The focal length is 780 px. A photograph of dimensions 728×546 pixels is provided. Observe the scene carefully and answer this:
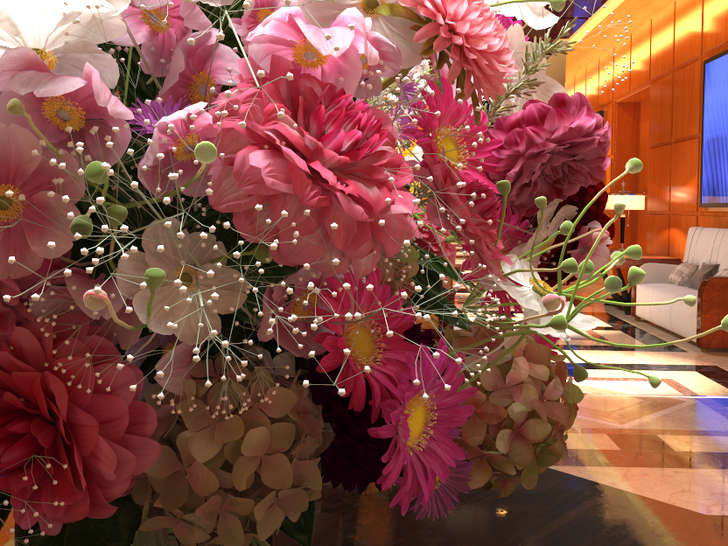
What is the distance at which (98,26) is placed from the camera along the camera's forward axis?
0.35m

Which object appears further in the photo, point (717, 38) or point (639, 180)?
point (639, 180)

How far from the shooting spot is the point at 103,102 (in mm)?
319

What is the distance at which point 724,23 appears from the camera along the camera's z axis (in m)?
7.17

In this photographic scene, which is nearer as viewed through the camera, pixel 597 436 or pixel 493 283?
pixel 493 283

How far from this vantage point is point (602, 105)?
1155 centimetres

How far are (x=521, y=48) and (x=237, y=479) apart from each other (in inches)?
13.9

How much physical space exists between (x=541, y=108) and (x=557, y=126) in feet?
0.05

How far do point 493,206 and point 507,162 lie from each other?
69mm

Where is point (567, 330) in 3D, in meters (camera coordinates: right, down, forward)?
(1.83, 0.51, 6.98)

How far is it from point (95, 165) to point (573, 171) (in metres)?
0.34

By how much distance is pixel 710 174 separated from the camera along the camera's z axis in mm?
7411

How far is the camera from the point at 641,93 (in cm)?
1001

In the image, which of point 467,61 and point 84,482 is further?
point 467,61

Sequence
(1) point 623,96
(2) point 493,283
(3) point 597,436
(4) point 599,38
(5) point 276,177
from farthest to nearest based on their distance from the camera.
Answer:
1. (4) point 599,38
2. (1) point 623,96
3. (3) point 597,436
4. (2) point 493,283
5. (5) point 276,177

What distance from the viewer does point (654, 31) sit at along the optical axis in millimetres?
9164

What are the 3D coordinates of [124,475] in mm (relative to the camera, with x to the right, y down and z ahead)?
(-116, 98, 382)

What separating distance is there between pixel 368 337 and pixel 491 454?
0.13 meters

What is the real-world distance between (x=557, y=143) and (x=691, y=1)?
8.65m

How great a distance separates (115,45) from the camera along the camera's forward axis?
0.48 m

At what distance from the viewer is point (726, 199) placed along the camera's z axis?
23.1ft

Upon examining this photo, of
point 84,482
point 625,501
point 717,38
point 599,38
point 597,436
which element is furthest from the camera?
point 599,38

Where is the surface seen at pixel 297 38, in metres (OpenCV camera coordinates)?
(-0.03, -0.12, 0.38)
